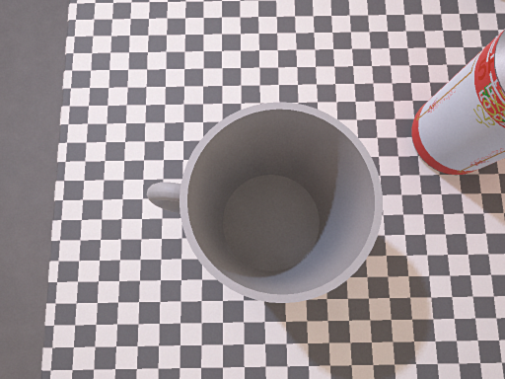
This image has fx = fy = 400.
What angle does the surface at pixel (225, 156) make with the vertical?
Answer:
4°
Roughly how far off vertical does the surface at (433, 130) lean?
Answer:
0°
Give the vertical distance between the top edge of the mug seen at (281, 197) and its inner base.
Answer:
112 mm
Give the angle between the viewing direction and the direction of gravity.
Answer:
11°
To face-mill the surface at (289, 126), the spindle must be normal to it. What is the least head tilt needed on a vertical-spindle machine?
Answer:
86°
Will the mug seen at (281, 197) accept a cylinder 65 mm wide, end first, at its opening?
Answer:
yes
